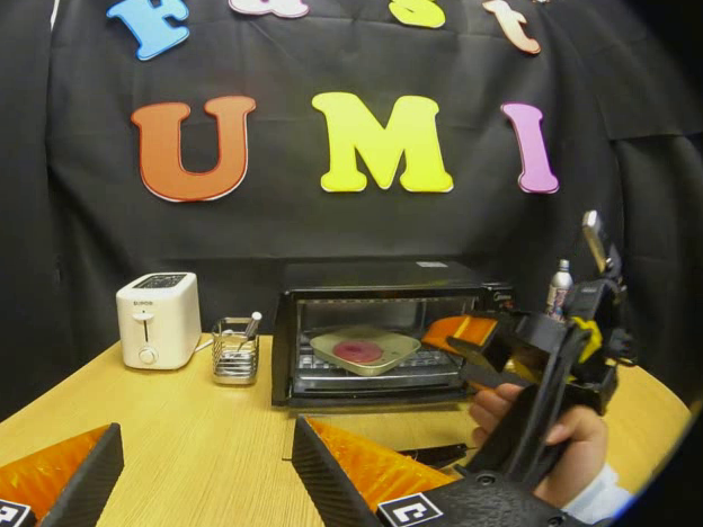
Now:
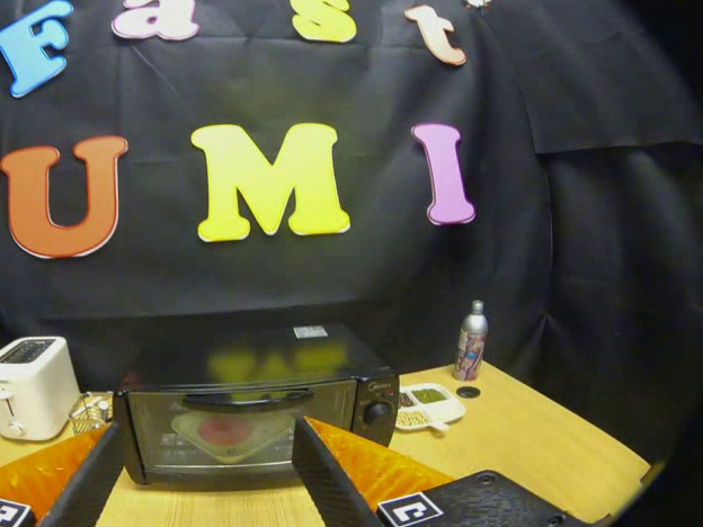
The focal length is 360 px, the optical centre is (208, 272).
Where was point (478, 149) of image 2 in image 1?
[557, 129]
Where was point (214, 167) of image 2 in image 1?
[334, 127]
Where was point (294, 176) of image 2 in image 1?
[404, 139]
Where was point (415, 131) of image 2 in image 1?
[504, 108]
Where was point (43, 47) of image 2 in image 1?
[165, 18]
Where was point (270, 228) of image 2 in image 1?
[385, 183]
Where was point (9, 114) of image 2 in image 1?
[137, 74]
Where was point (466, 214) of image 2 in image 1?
[552, 185]
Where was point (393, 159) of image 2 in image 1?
[487, 131]
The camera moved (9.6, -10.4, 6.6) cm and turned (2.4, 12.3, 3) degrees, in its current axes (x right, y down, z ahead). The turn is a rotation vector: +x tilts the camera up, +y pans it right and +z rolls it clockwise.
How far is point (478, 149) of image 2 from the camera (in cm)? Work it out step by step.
Match in image 1: (557, 129)
Lens distortion: too large to triangulate
Depth ≈ 69.2 cm
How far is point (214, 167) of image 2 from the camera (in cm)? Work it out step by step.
Match in image 1: (334, 127)
Lens distortion: too large to triangulate
Depth ≈ 71.9 cm
